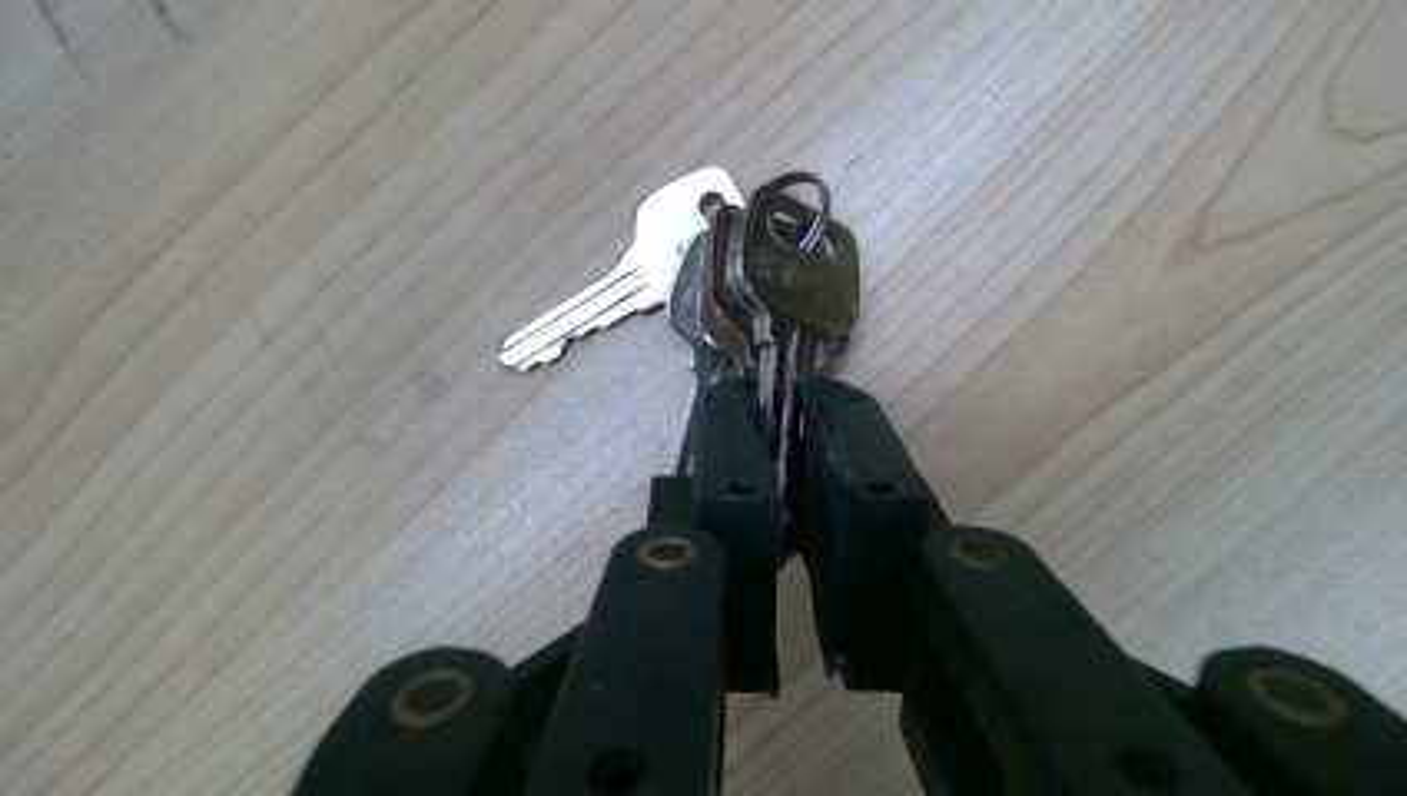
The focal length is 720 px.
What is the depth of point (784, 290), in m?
0.095
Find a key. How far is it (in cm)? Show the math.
Position in the image: (632, 290)
Edge pixels: (541, 364), (729, 176)
Size in pixels = sqrt((729 - 541)^2 + (364 - 176)^2) = 266 px
Real size: about 4.7 cm
Distance = focal length * real size / size in pixels = 720 * 4.7 / 266 = 12.7 cm
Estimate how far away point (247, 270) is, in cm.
14.0
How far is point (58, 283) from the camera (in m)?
0.146
